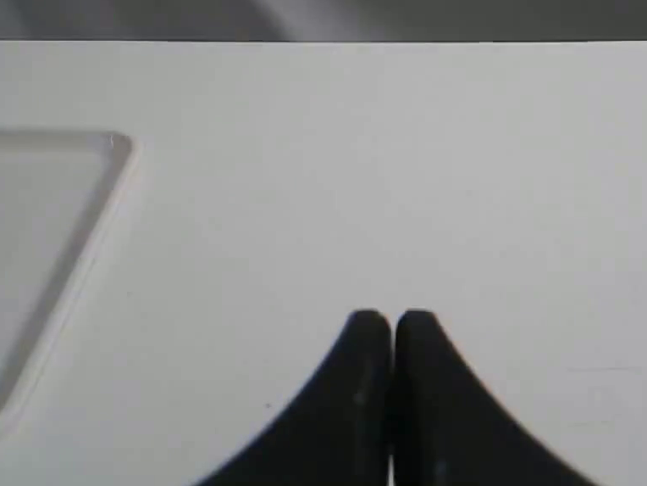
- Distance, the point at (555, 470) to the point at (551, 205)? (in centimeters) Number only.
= 43.3
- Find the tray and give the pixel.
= (54, 198)
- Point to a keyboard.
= not in this picture
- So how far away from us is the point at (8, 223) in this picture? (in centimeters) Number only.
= 45.2
